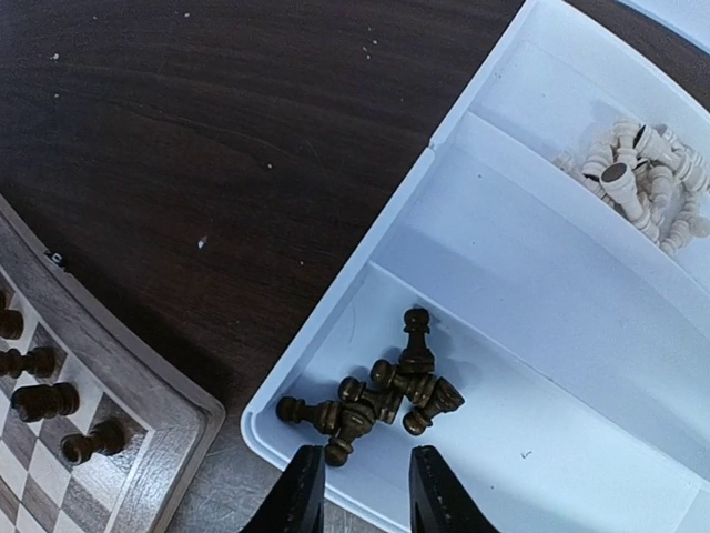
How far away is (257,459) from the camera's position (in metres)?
0.162

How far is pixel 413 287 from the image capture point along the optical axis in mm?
170

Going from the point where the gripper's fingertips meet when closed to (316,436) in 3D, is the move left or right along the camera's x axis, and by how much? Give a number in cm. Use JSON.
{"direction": "left", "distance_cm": 2.1}

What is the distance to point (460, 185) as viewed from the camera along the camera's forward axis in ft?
0.586

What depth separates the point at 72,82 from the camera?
20.9 cm

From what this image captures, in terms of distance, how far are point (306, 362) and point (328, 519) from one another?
0.083 m

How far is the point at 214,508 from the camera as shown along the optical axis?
0.157m

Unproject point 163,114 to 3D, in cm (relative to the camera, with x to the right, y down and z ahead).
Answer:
(-12.1, -9.1, 19.7)

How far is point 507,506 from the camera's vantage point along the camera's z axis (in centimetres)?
15.0

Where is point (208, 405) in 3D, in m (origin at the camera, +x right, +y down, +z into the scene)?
(-0.069, 0.065, 0.153)

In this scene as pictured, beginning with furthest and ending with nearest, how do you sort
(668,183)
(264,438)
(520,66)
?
1. (520,66)
2. (668,183)
3. (264,438)

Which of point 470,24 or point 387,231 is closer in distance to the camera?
point 387,231

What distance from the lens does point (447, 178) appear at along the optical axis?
0.180 metres

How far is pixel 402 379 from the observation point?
0.504ft

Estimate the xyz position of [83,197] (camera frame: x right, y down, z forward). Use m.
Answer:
(-0.174, -0.041, 0.190)

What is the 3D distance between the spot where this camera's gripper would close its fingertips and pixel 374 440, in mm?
71

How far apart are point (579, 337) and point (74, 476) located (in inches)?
10.72

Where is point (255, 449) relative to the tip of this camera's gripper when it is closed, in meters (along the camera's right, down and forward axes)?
(-0.040, 0.014, 0.032)

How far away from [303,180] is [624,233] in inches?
6.33

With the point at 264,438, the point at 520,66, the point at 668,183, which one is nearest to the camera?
the point at 264,438

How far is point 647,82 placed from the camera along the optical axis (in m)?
0.159

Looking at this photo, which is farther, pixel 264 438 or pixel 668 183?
pixel 668 183

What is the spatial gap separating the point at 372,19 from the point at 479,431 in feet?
0.796

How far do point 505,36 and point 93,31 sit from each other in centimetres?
31.4

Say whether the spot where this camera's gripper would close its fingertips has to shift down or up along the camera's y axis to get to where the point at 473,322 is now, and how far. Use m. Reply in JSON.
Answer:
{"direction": "up", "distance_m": 0.027}

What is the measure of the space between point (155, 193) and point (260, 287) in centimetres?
8.4
